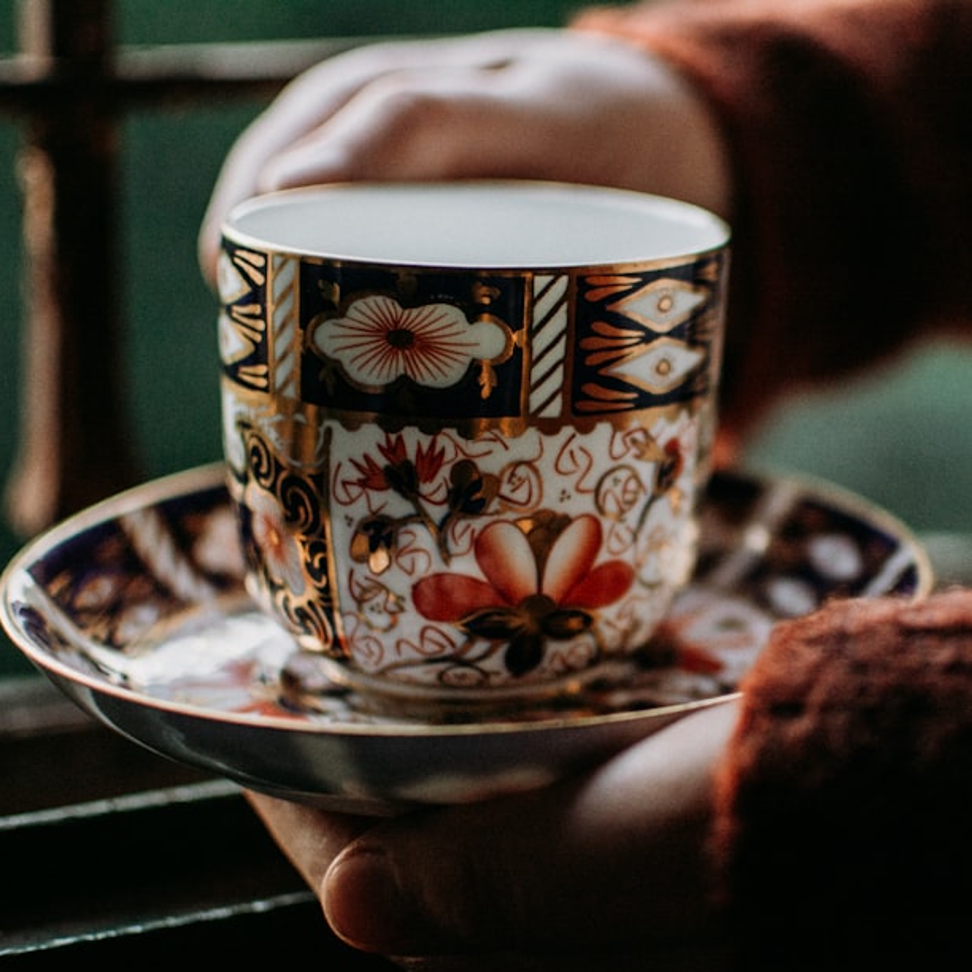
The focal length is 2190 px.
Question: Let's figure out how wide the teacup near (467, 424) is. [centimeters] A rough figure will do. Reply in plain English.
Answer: The width across the teacup near (467, 424) works out to 8 cm.

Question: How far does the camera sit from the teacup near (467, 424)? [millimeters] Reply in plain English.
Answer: The teacup near (467, 424) sits 305 mm from the camera.

